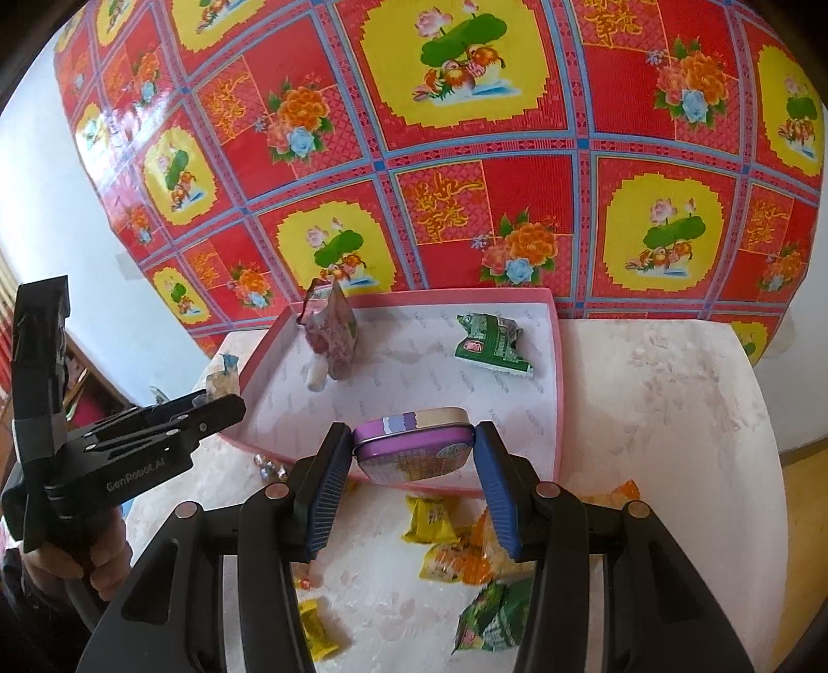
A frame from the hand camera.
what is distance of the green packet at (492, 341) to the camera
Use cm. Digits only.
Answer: 21.8
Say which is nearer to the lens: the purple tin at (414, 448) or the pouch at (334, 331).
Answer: purple tin
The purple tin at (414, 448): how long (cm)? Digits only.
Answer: 4.5
